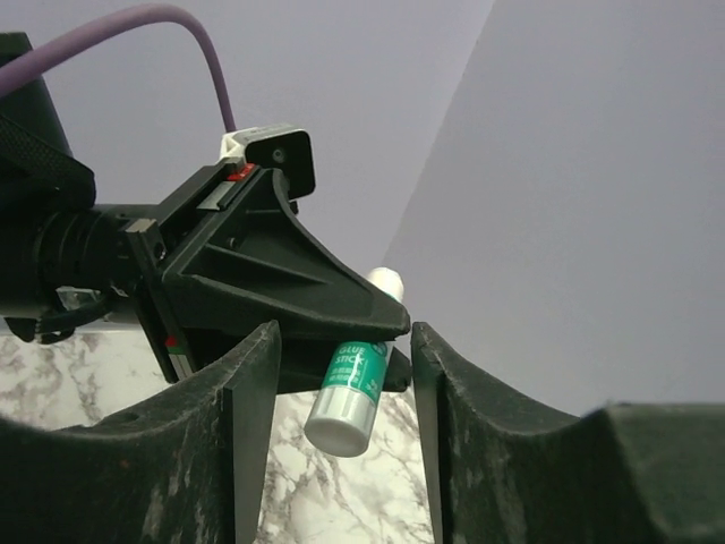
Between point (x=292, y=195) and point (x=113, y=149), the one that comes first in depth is point (x=292, y=195).
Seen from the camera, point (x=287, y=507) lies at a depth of 53.9 centimetres.
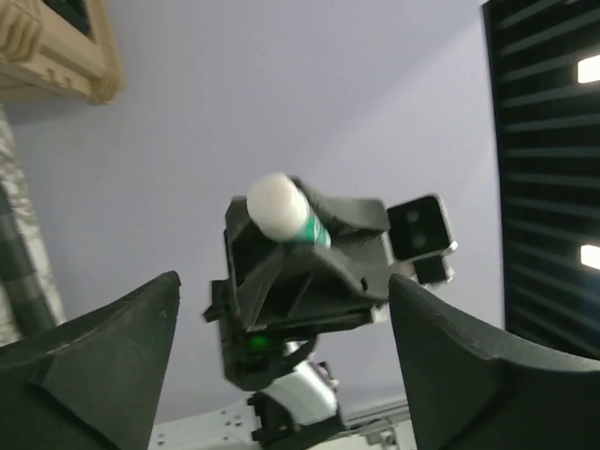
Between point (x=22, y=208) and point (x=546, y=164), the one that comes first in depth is point (x=22, y=208).
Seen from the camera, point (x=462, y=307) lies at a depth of 88.2 centimetres.
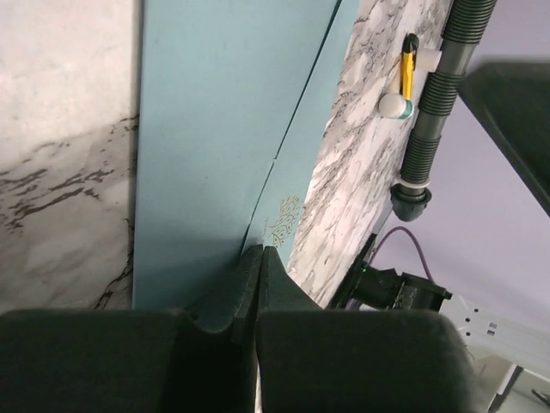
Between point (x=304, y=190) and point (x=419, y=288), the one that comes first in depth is point (x=304, y=190).
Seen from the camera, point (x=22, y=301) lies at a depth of 6.3 centimetres.
